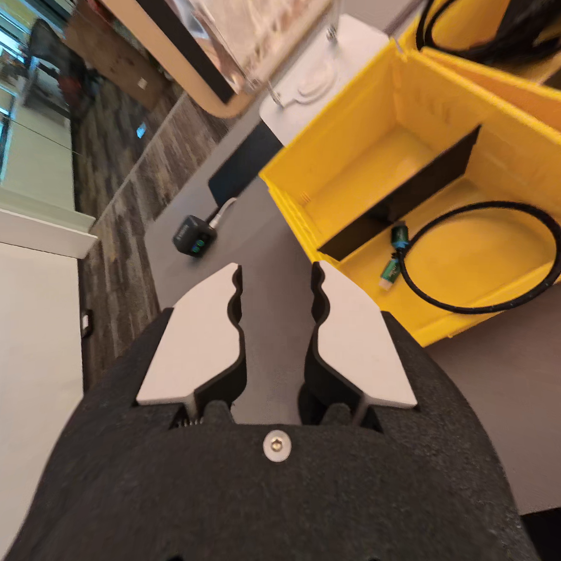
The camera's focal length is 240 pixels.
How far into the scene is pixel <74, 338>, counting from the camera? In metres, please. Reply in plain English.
Seen from the camera, pixel <74, 338> lies at a depth of 2.383 m.
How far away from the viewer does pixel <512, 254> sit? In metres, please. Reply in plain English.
The distance between the lens and pixel <512, 254> is 0.256 m.
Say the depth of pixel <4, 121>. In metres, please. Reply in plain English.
Pixel <4, 121> is at a depth of 3.448 m.
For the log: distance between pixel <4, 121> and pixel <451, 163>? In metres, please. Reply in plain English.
Straight-line distance, pixel <4, 121> to pixel <451, 163>: 5.737 m.
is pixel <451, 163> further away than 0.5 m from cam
no
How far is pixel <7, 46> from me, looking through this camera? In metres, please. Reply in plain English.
The camera depth at pixel <7, 46> is 4.153 m.
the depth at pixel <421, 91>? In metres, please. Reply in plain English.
Pixel <421, 91> appears at a camera distance of 0.270 m.
